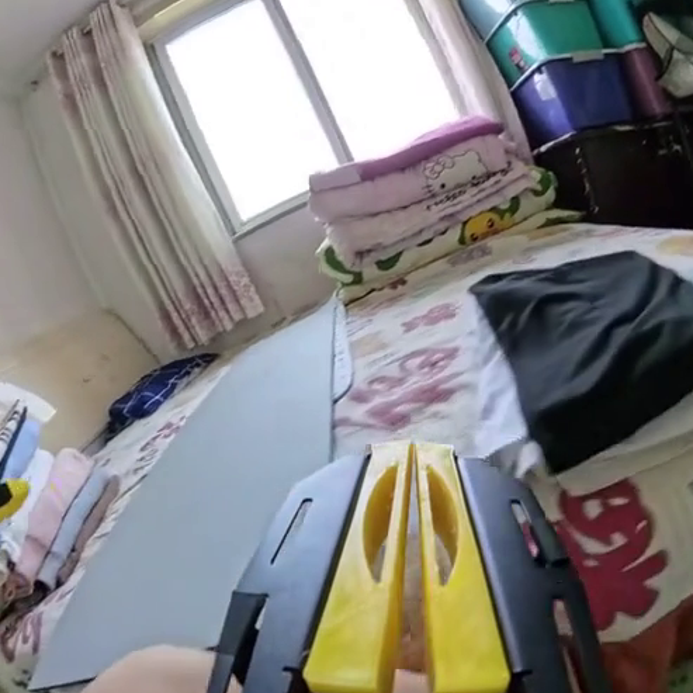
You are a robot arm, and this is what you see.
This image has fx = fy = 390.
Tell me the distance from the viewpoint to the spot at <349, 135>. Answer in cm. 237.0 cm
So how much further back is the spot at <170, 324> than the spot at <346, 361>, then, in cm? 150.6 cm
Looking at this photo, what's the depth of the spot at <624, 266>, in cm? 48.3 cm
